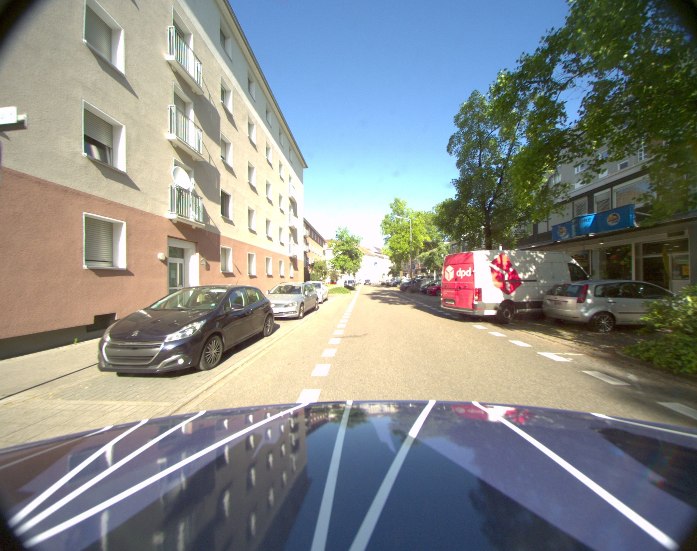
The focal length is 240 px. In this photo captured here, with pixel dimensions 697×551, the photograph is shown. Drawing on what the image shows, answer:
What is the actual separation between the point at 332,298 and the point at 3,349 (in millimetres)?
17369

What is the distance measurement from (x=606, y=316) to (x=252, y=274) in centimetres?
1616

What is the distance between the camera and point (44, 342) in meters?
5.50

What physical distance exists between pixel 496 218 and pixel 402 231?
78.1 feet

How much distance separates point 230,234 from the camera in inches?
506

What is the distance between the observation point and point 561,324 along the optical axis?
7325mm

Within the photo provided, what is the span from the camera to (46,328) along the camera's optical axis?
5.39m

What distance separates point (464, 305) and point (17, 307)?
11.2 meters

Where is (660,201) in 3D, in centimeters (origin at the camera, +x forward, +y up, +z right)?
(636, 198, 808)

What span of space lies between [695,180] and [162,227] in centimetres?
1473

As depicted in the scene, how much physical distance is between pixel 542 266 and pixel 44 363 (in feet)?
46.1

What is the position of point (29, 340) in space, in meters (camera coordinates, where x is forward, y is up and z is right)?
(5.11, -1.30, -6.69)

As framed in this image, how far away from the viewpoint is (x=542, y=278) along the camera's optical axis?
8786mm

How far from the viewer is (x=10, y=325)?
4826 millimetres

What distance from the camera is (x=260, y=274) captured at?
54.4ft

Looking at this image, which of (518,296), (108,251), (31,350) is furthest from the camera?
(518,296)

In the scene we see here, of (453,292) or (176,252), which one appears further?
(176,252)

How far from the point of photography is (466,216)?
1644cm

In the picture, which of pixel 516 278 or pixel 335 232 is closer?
pixel 516 278

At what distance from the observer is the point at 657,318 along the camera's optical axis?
4.62m

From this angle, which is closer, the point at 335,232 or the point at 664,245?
the point at 664,245

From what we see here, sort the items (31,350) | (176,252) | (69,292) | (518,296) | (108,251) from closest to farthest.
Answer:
(31,350)
(69,292)
(108,251)
(518,296)
(176,252)

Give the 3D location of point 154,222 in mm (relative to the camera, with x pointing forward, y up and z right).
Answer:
(8191, 1866, -6535)
